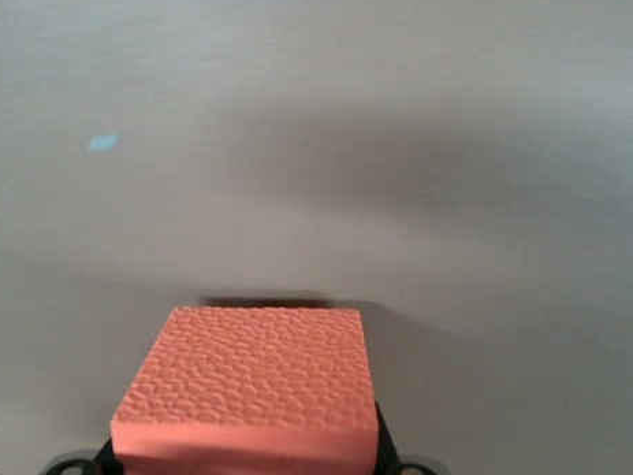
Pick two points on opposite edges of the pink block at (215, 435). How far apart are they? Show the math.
True size ≈ 5.7 cm
Endpoints: (112, 435), (376, 435)
Size in pixels = 376 - 112 = 264 px
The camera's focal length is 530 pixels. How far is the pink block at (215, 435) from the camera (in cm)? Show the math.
Depth = focal length × true size / size in pixels = 530 × 5.7 / 264 = 11.4 cm
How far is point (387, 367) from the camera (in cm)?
18.6
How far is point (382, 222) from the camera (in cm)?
17.3
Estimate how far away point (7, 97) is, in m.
0.17
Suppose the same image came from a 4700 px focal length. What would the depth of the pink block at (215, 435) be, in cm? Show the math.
Depth = focal length × true size / size in pixels = 4700 × 5.7 / 264 = 101.5 cm
